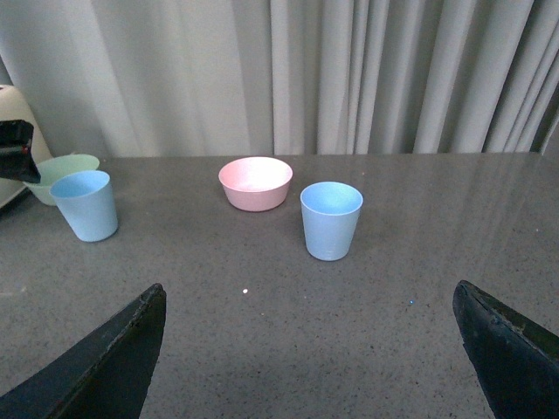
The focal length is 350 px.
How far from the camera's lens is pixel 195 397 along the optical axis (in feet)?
1.00

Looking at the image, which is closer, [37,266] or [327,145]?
[37,266]

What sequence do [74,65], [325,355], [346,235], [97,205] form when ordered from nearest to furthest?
[325,355] < [346,235] < [97,205] < [74,65]

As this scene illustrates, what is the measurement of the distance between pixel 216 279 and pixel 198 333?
0.08m

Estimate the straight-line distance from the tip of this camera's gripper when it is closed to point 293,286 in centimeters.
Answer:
32.5

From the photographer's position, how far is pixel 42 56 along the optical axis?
0.65m

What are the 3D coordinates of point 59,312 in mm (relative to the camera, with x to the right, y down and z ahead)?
(-248, 111, 388)

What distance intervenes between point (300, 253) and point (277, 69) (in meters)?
0.36

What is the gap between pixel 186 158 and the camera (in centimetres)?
73.7

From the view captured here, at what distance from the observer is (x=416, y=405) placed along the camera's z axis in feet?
0.98

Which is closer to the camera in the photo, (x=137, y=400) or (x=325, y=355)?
(x=137, y=400)

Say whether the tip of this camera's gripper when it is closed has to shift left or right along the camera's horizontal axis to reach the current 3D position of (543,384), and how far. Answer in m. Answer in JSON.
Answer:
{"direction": "right", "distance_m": 0.046}

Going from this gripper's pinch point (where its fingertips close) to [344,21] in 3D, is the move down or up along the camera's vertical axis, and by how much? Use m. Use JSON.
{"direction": "up", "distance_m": 0.341}

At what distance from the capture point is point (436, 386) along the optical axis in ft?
1.02

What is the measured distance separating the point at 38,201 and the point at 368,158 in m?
0.62

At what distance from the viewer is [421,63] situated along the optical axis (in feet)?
2.18

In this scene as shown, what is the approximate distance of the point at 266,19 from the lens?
0.60 meters

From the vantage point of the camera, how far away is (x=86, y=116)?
2.341 feet

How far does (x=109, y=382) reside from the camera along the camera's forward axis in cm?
7.1

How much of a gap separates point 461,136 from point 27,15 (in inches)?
33.46

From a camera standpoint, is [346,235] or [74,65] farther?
[74,65]

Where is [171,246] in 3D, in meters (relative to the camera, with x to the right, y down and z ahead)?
(-0.151, 0.046, 0.486)

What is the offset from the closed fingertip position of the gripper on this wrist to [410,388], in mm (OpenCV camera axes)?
(110, 135, 210)

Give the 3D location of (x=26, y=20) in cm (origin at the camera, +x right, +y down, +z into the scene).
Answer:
(-44.3, -33.9, 60.5)

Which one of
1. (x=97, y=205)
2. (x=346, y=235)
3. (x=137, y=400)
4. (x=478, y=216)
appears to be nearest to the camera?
(x=137, y=400)

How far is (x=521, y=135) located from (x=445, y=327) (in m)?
0.55

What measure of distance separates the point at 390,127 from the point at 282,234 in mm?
376
